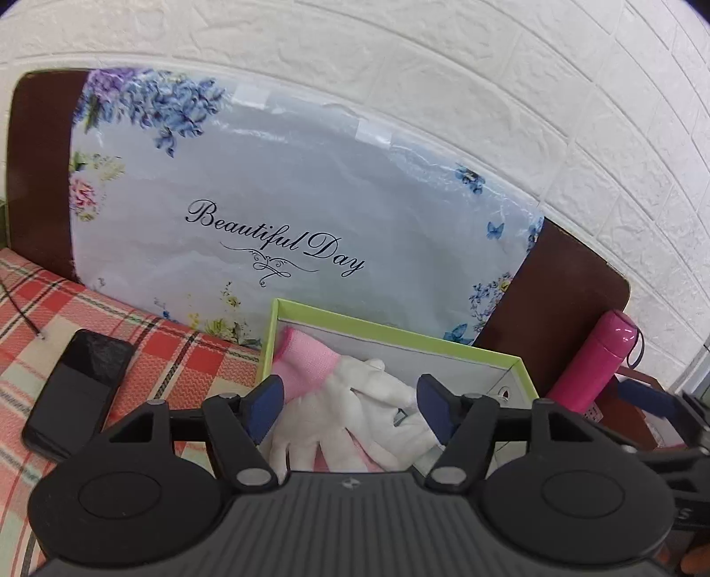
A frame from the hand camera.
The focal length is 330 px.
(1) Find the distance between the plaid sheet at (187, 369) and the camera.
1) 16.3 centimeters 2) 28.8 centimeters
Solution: 2
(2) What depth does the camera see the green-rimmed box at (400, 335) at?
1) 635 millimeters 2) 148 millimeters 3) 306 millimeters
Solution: 3
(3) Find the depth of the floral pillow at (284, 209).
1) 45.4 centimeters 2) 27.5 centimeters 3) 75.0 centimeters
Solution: 2
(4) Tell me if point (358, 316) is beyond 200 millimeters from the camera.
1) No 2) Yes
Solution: 2
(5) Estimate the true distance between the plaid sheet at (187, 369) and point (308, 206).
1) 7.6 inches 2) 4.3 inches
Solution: 1
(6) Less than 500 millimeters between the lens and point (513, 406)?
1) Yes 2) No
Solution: 1
